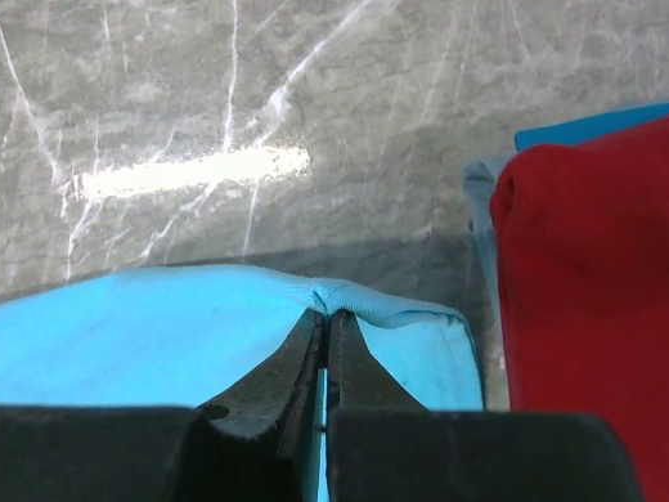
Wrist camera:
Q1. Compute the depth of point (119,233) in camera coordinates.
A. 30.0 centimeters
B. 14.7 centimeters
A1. A

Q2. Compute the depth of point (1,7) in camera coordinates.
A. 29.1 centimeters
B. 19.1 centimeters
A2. A

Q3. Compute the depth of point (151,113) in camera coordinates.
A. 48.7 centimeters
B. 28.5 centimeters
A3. B

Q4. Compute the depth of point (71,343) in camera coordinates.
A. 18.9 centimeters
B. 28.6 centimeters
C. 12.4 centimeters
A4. B

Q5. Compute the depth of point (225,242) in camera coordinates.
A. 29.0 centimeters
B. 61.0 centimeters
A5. A

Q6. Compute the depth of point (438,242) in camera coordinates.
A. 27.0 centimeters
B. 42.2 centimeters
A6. A

